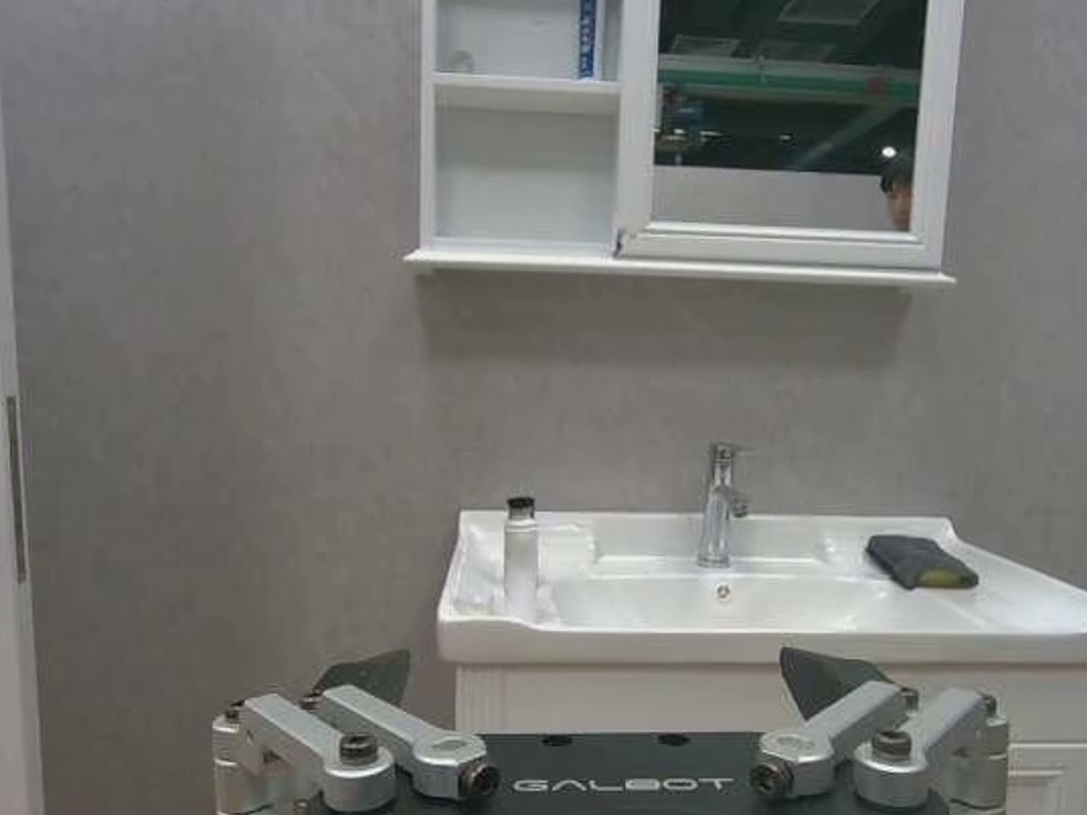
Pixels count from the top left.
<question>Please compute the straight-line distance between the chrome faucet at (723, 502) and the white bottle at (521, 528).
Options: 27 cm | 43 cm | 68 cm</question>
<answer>43 cm</answer>
